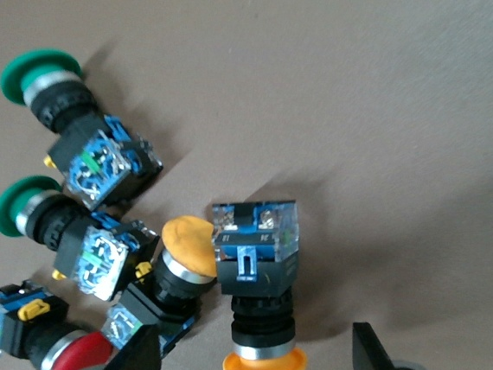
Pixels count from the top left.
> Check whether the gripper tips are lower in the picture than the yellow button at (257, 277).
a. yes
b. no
a
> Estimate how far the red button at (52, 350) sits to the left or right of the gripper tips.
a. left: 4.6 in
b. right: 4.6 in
a
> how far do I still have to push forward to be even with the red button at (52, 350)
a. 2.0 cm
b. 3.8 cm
a
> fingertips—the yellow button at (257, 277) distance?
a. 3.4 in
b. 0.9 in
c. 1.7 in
c
